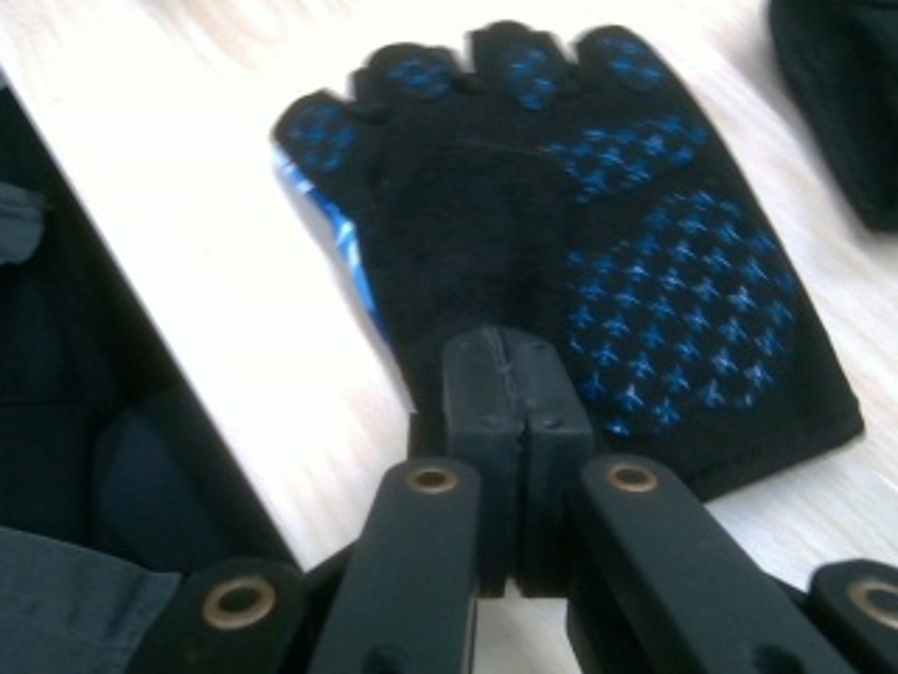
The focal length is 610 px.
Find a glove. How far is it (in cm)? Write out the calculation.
Position in the image: (531, 181)
Opposite edges: (400, 361), (740, 176)
Size in the image = √((740 - 400)² + (361 - 176)²) = 387 px
True size ≈ 8.5 cm
Depth = focal length · true size / size in the image = 610 · 8.5 / 387 = 13.4 cm
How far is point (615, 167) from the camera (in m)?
0.134
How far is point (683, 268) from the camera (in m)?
0.126
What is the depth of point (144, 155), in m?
0.148
